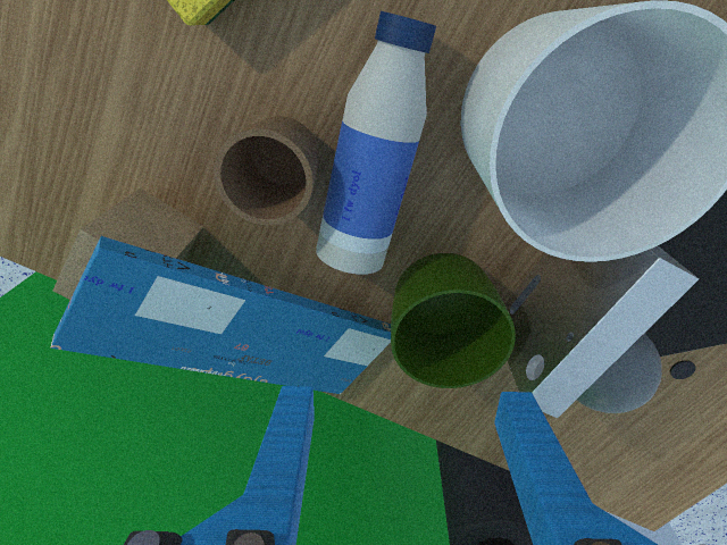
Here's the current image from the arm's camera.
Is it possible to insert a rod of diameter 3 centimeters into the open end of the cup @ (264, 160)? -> Yes
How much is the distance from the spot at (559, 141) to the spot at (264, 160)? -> Around 19 centimeters
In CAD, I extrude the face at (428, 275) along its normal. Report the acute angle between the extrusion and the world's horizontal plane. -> Around 4 deg
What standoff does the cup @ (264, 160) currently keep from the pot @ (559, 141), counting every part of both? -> Around 9 centimeters
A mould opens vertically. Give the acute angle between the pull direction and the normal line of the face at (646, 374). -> Around 35 deg
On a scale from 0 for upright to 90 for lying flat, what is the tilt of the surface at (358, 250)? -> Around 82 deg
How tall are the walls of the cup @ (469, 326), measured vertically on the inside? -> Around 5 centimeters
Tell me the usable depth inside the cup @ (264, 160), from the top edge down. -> Around 5 centimeters
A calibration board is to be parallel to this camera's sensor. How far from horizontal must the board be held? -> Around 29 deg
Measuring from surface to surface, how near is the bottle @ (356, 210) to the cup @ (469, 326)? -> Around 2 centimeters
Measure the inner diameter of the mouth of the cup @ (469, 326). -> Around 7 centimeters
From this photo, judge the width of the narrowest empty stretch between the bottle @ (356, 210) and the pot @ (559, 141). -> Around 2 centimeters
